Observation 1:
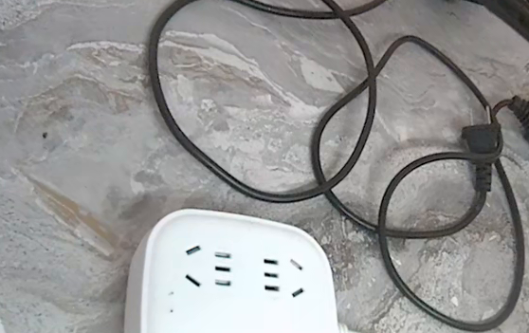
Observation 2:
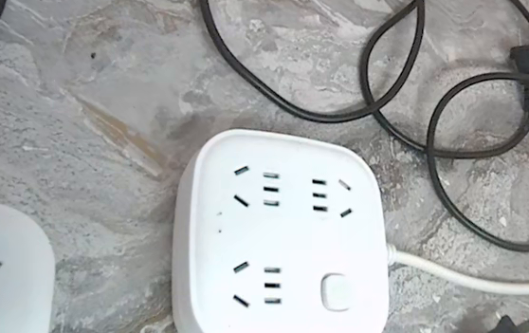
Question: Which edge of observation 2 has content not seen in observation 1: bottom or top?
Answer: Bottom.

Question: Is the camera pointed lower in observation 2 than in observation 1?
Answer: Yes.

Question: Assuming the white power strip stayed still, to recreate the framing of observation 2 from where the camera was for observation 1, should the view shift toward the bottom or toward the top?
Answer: Toward the bottom.

